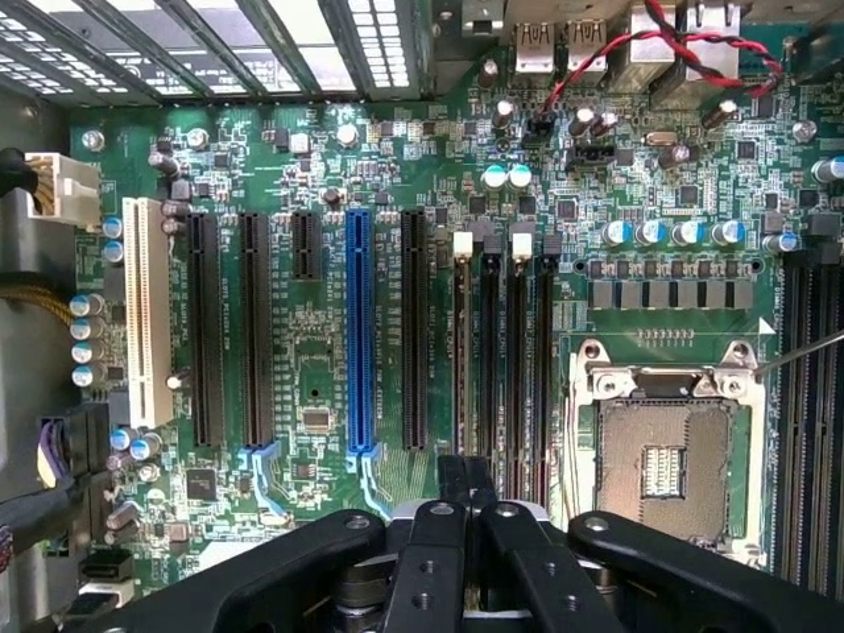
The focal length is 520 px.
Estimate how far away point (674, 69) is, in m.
0.170
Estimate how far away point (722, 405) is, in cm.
19.5
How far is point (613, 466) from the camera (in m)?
0.199
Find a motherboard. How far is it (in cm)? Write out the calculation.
Location: (352, 293)
Opposite edges: (77, 331), (782, 302)
Apparent size = sqrt((782 - 77)**2 + (331 - 302)**2) = 706 px
True size ~ 26.9 cm
Depth = focal length * true size / apparent size = 520 * 26.9 / 706 = 19.8 cm
